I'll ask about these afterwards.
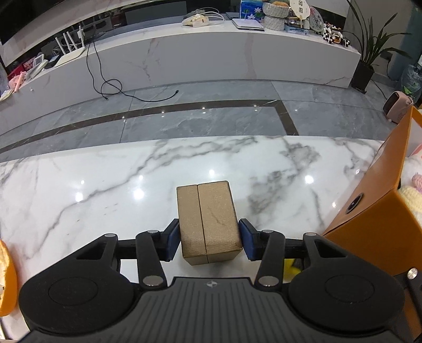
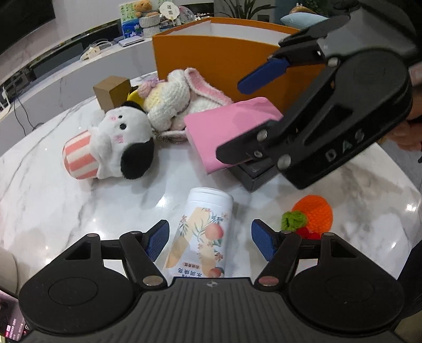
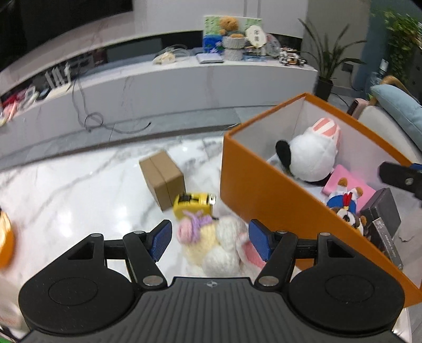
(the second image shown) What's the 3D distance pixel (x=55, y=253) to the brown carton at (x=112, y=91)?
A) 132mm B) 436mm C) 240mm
C)
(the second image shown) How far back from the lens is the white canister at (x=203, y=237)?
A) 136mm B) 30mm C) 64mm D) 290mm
A)
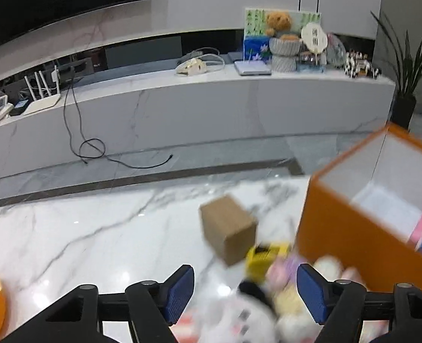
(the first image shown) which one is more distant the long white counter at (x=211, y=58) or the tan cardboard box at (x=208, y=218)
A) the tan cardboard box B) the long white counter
B)
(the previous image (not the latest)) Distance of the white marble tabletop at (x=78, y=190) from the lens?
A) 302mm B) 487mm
A)
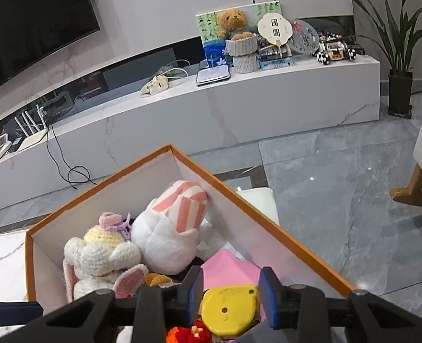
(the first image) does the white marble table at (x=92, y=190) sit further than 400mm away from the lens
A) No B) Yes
A)
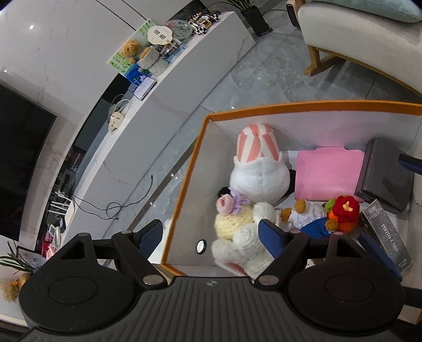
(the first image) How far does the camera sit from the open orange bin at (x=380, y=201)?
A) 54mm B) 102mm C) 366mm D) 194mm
B)
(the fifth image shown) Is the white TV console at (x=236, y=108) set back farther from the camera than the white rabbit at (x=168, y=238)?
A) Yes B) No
A)
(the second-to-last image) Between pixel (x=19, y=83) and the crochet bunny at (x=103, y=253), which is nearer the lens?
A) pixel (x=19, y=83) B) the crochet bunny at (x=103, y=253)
B)
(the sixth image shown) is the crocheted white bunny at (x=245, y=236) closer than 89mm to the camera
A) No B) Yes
A)
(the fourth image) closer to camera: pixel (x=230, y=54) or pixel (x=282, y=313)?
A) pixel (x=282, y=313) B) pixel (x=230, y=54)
A)
